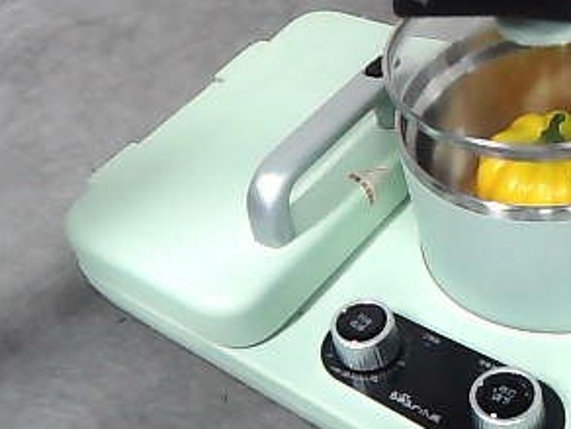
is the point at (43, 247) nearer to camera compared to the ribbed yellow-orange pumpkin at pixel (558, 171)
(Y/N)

N

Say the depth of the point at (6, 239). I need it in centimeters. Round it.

It's about 69cm away.

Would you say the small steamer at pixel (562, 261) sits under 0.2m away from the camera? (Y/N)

N

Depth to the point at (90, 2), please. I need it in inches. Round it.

Roughly 37in from the viewpoint.

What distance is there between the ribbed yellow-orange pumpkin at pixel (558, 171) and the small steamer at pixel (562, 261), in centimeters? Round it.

roughly 4cm

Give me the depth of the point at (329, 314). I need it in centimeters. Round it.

Somewhere near 48cm.

